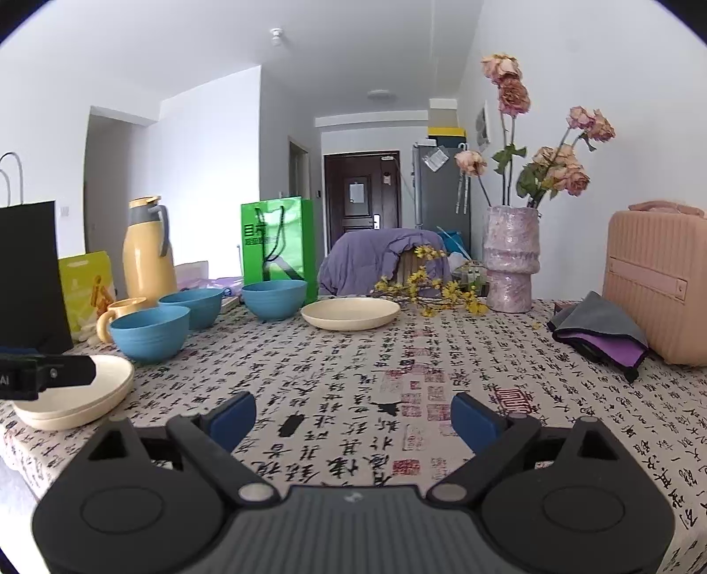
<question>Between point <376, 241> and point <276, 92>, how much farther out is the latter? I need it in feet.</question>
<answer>4.9 feet</answer>
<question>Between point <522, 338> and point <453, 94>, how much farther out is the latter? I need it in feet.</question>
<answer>8.3 feet</answer>
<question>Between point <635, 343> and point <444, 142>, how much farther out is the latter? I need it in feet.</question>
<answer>8.4 feet</answer>
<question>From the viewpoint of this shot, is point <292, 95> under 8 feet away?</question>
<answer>no</answer>
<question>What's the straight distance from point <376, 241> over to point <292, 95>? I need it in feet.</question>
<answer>10.3 feet</answer>
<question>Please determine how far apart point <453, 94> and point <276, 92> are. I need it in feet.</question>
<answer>6.6 feet</answer>
